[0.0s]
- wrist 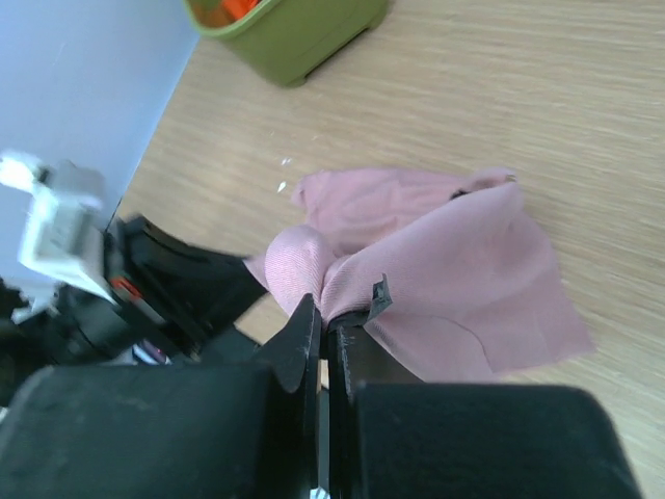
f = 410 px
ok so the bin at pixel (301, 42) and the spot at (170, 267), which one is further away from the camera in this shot bin at pixel (301, 42)
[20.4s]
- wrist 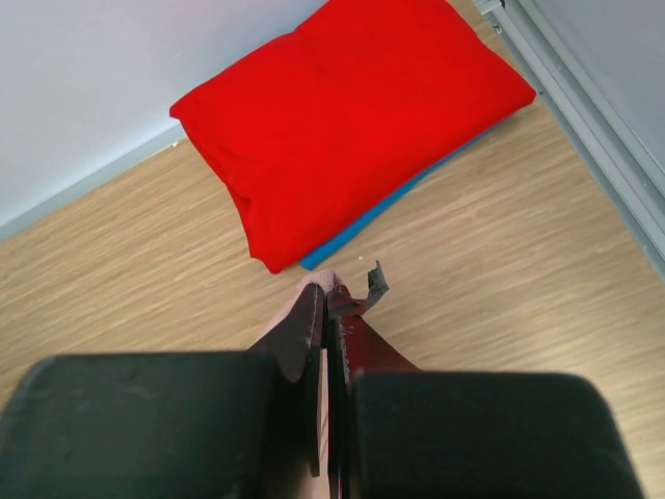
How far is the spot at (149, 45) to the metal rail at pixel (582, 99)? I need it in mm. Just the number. 385
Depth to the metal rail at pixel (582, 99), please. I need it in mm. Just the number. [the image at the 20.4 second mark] 333
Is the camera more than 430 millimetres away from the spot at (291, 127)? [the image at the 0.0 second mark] yes
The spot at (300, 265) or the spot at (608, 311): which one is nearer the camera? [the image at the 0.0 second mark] spot at (300, 265)
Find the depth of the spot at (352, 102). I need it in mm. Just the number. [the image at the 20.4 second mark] 323
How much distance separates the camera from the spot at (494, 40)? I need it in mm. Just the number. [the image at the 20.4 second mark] 355
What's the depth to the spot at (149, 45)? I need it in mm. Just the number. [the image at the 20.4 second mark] 374
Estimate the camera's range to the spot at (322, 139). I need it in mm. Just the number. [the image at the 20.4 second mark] 326
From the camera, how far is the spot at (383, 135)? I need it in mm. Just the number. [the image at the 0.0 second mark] 572
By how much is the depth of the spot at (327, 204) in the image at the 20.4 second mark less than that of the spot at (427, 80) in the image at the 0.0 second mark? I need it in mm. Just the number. 245
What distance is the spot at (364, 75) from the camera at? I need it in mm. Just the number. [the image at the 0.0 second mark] 606
